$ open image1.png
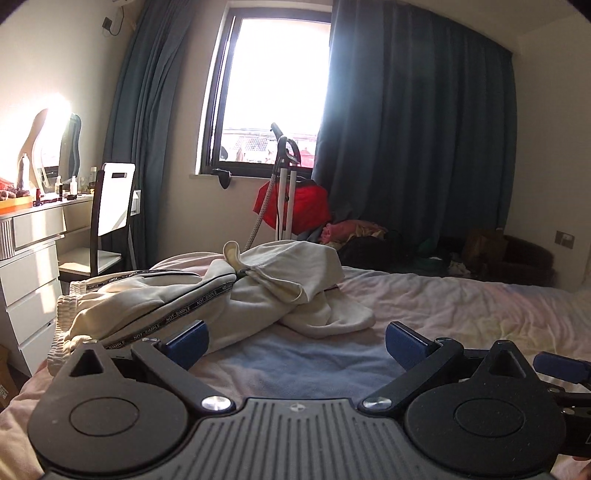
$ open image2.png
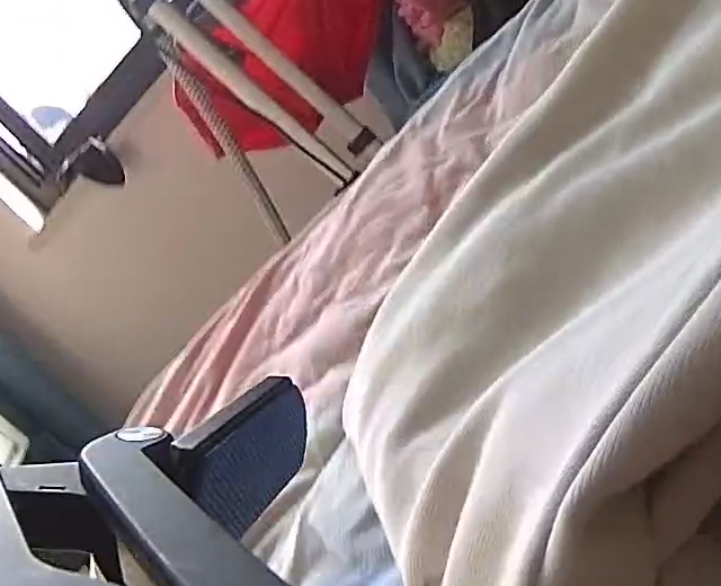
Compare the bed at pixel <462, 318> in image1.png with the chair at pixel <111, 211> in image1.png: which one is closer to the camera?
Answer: bed
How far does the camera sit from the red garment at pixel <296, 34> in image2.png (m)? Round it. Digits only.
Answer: 1.3
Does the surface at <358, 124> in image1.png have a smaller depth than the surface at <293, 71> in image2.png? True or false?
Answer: False
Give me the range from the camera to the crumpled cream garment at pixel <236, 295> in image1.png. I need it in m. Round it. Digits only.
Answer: 0.5
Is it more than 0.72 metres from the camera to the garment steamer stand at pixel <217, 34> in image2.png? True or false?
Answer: True
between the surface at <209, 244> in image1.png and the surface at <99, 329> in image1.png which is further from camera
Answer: surface at <209, 244> in image1.png
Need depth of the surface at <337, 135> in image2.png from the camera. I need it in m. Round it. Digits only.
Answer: 1.4
